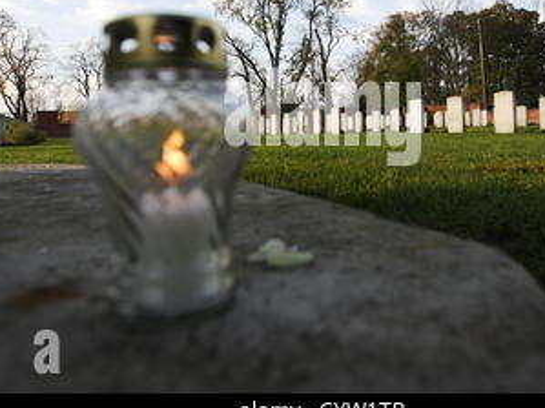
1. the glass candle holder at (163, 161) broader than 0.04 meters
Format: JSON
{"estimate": true}
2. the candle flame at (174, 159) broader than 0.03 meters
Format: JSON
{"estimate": false}
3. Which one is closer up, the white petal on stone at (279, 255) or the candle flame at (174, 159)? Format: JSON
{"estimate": "candle flame"}
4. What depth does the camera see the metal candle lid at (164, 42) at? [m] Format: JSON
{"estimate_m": 0.276}
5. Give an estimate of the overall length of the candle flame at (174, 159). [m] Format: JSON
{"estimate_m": 0.030}
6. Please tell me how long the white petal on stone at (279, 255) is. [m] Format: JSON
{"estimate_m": 0.042}
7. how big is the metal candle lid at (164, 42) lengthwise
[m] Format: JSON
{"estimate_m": 0.062}
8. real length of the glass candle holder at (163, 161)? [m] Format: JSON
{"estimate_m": 0.167}
